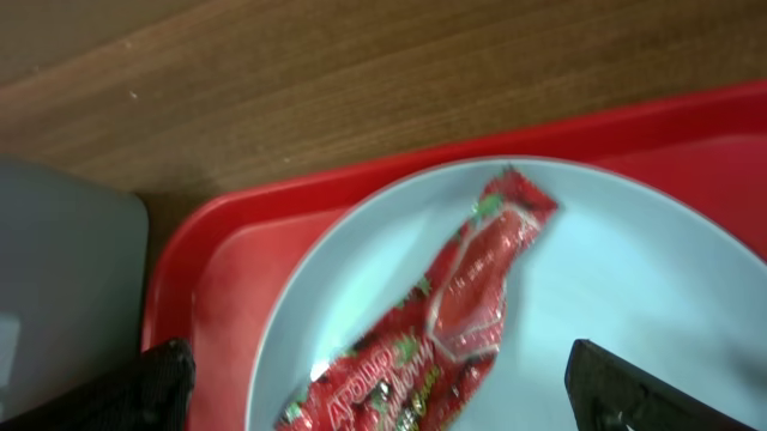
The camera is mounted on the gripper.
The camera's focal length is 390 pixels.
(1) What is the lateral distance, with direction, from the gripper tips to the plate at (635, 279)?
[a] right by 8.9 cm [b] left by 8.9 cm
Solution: a
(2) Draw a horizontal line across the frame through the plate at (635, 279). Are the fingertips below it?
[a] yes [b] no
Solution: a
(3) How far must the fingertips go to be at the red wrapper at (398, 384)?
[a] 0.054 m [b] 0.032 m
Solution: a
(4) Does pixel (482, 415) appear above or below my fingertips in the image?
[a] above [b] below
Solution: b
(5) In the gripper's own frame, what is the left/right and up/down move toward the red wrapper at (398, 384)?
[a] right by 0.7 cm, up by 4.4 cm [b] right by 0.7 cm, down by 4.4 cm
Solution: b
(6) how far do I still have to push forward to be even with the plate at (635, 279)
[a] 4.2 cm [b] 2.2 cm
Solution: a
